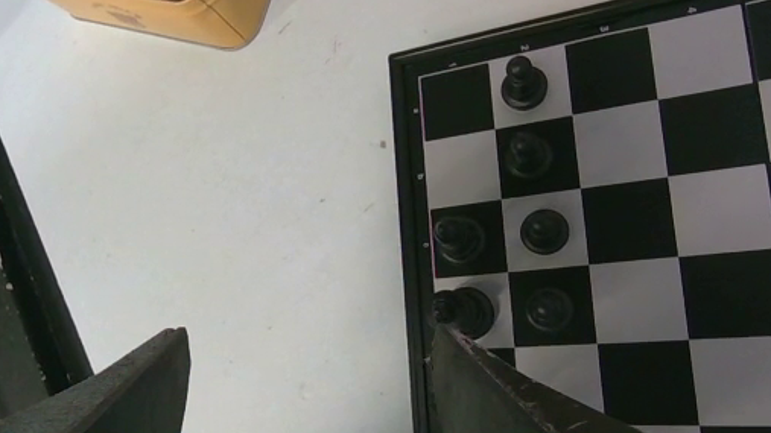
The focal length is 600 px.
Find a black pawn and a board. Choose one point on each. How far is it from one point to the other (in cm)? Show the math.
Black pawn: at (525, 84), depth: about 27.0 cm
Board: at (663, 119), depth: about 26.0 cm
Difference across the image: about 6.1 cm
Depth difference = 27.0 - 26.0 = 1.0 cm
Straight-line distance = sqrt(difference across the image^2 + depth difference^2) = sqrt(6.1^2 + 1.0^2) = 6.2 cm
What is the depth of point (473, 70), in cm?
29.7
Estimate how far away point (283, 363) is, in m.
0.348
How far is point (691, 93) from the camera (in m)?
0.256
